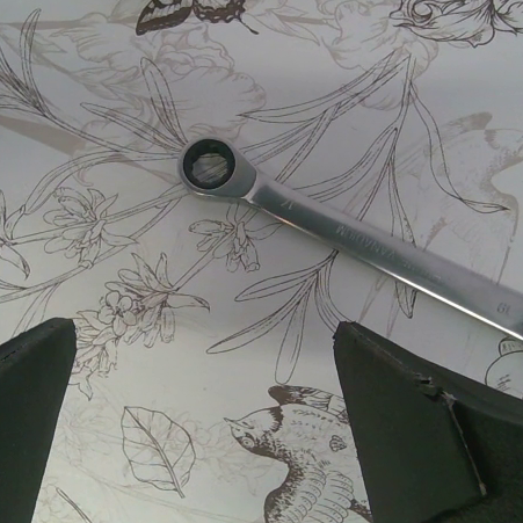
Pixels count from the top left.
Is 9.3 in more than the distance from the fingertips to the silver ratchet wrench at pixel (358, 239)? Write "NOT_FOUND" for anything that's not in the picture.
yes
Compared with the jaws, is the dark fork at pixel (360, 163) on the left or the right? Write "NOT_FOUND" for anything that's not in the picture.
NOT_FOUND
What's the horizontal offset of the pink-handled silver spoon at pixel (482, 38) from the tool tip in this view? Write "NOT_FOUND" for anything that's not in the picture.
NOT_FOUND
